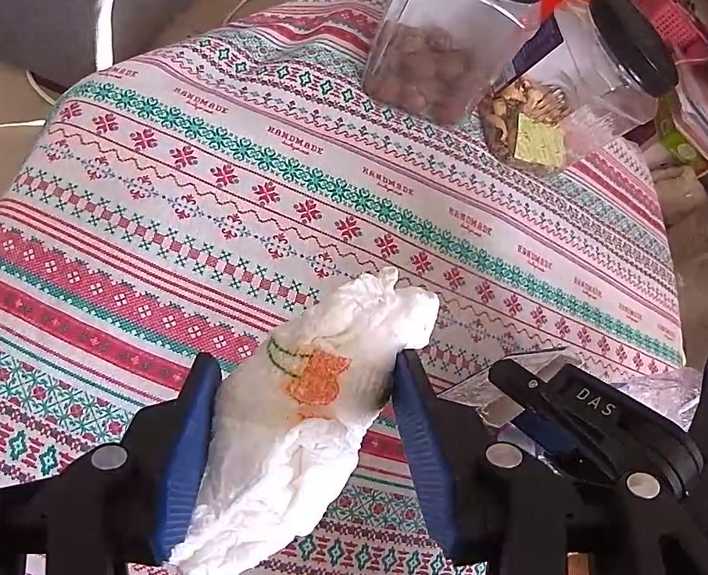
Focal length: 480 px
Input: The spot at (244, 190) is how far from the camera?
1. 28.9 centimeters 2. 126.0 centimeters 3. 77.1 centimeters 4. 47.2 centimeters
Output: 1. 28.9 centimeters
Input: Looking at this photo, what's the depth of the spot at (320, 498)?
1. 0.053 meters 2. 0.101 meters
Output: 2. 0.101 meters
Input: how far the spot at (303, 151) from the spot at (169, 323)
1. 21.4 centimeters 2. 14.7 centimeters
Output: 2. 14.7 centimeters
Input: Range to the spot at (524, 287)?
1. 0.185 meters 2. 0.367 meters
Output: 2. 0.367 meters
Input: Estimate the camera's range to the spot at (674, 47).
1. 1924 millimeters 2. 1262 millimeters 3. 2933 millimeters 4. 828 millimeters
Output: 4. 828 millimeters
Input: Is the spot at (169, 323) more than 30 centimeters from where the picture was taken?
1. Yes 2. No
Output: 2. No
